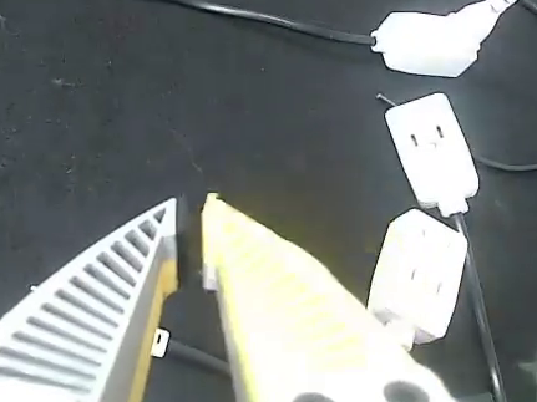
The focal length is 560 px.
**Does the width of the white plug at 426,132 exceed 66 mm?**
no

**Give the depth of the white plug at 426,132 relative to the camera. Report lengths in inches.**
Maybe 10.4 in.

